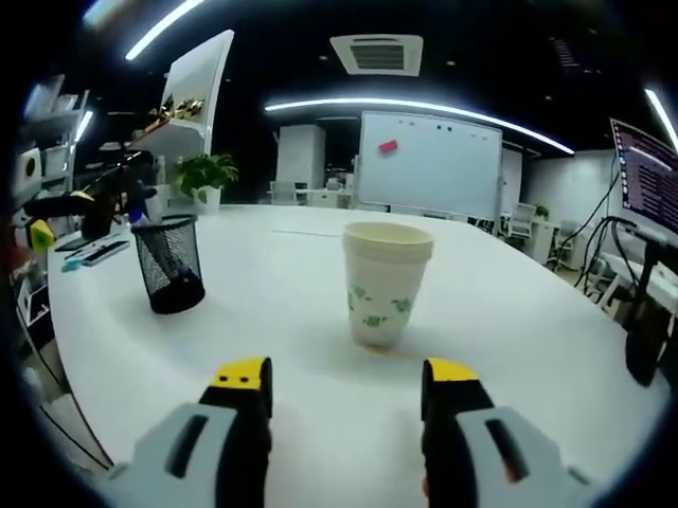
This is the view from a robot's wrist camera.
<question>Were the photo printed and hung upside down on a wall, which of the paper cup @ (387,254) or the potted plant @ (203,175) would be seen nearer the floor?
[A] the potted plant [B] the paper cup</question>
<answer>[A] the potted plant</answer>
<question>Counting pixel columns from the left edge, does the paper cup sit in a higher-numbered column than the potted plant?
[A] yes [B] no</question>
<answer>[A] yes</answer>
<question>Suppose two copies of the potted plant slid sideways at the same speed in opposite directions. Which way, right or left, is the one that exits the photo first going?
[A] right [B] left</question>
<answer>[B] left</answer>
